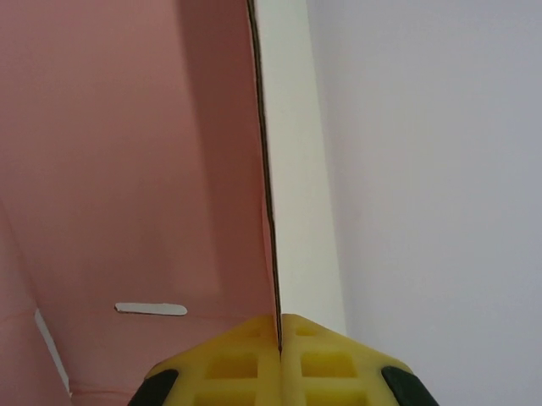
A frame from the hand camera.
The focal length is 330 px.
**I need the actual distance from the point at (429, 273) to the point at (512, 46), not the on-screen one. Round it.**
30 cm.

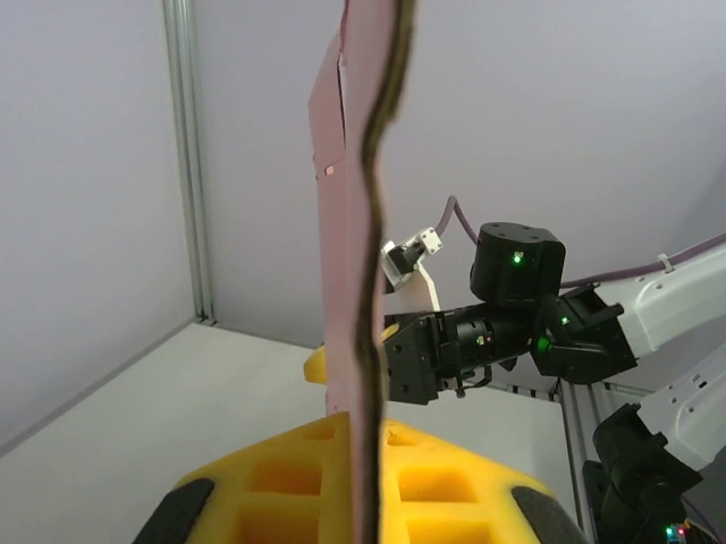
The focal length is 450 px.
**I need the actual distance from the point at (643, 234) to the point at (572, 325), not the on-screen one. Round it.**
42 cm.

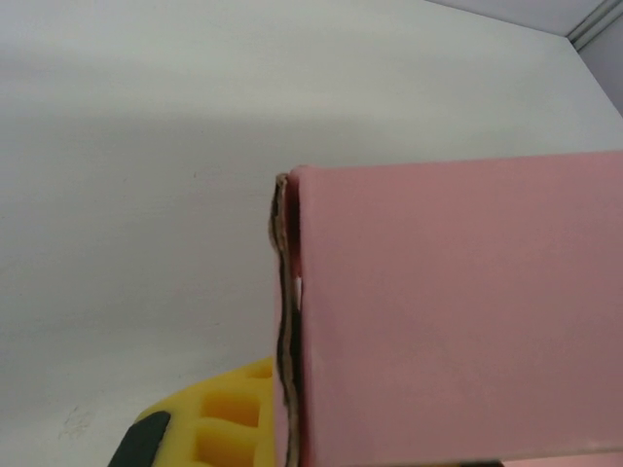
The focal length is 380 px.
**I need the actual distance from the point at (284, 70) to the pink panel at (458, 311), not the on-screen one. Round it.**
30 cm.

